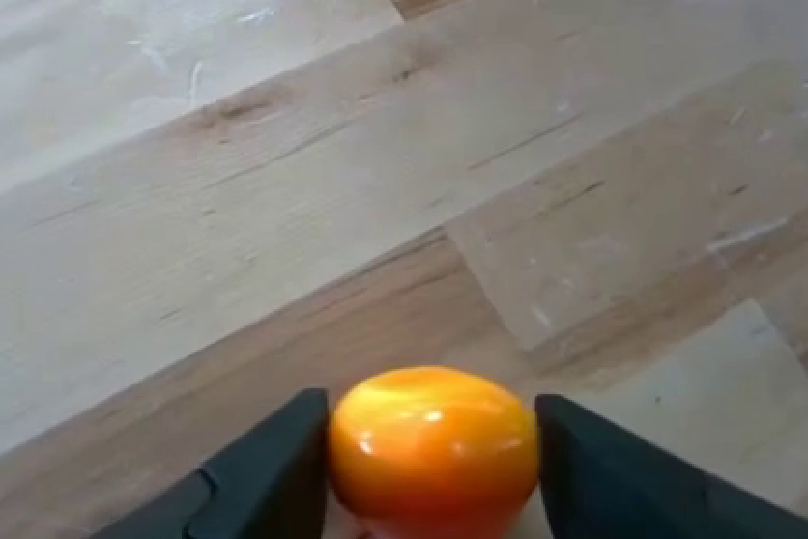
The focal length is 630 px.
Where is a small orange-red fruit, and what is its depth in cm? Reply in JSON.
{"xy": [433, 464], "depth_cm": 8.5}
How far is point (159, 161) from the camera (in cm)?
11.7
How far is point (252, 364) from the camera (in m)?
0.11
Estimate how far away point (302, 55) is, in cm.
12.6
